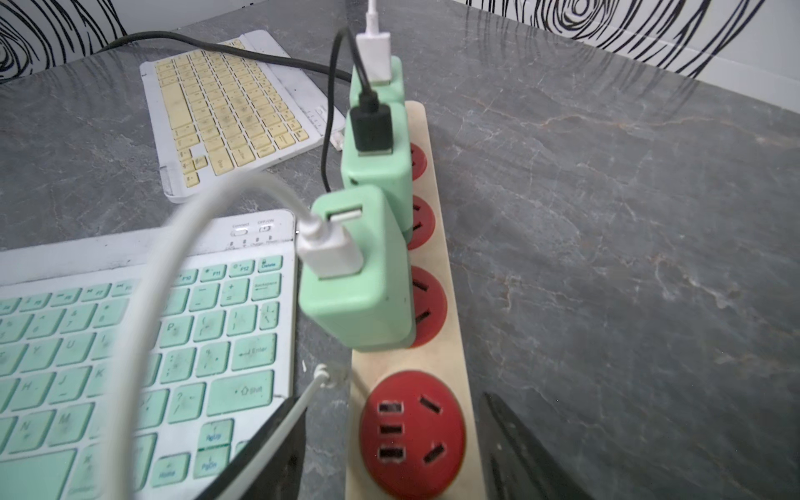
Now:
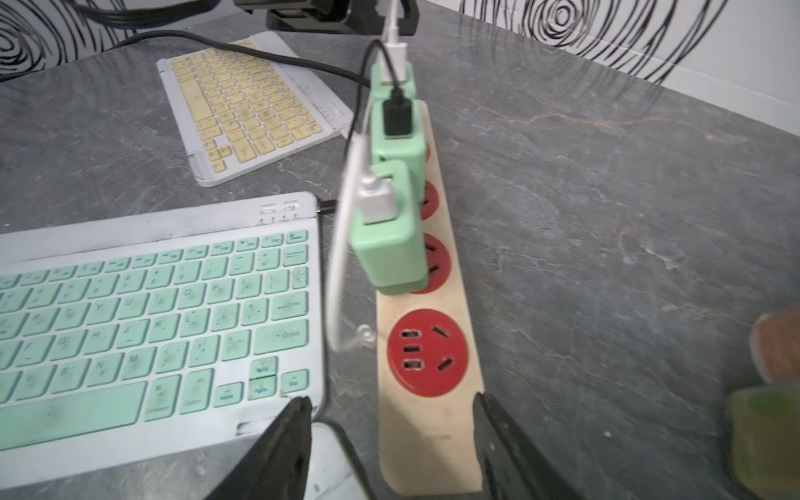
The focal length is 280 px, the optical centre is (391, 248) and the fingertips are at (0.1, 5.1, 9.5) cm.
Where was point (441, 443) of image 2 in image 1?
out of view
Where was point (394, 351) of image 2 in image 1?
[368, 433]
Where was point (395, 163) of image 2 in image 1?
[366, 190]
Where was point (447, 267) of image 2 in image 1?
[442, 312]
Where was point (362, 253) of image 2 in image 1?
[318, 318]
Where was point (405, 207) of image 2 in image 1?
[374, 254]
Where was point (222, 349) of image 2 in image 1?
[169, 408]
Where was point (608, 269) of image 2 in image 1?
[643, 306]
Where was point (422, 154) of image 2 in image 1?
[406, 174]
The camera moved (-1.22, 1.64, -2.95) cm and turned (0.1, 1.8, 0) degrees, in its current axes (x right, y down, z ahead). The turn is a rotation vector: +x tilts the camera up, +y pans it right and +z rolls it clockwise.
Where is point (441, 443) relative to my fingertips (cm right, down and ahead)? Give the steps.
In image 1: out of view, so can't triangulate
Depth by eye ≈ 10.7 cm
Right of the camera ≈ 1.9 cm
Down from the camera ≈ 6.9 cm
Offset = (right, down, depth) - fingertips = (1.9, 6.9, 10.7) - (0.1, 5.1, 9.5) = (1.8, 1.8, 1.2) cm
Is that point where the fingertips would close? no
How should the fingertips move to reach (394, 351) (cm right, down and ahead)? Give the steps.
In image 1: (368, 433)
Lens distortion: small
With the camera's turn undone = (368, 433) rotated by (-0.1, -1.8, 0) degrees = (359, 434)
Disparity in y = 434 - 351 = 83 px
Pixels from centre = 434 - 248 = 186 px
Depth = (focal length · move down - pixels from centre · move ahead) / disparity = (280 · 1.64 - 186 · (-2.95)) / 83 = (459.2 - (-548.7)) / 83 = 1007.9 / 83 = 12.1 cm
Right of the camera ≈ 0.1 cm
Down from the camera ≈ 4.2 cm
Offset = (right, down, depth) - fingertips = (0.1, 4.2, 12.1) - (0.1, 5.1, 9.5) = (0.0, -0.9, 2.6) cm
Is that point where the fingertips would close? no
